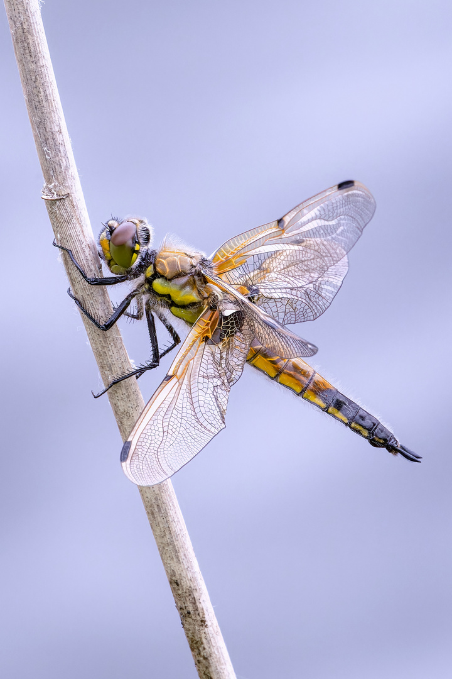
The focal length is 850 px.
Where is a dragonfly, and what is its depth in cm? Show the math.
Pixel: (233, 322)
Opposite edges: (122, 449), (371, 197)
Span in pixels = sqrt((371 - 122)^2 + (449 - 197)^2) = 354 px
Actual span ≈ 4.1 cm
Depth = focal length * actual span / span in pixels = 850 * 4.1 / 354 = 9.8 cm
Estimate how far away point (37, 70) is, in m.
0.079
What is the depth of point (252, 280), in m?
0.102
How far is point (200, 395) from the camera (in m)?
0.092
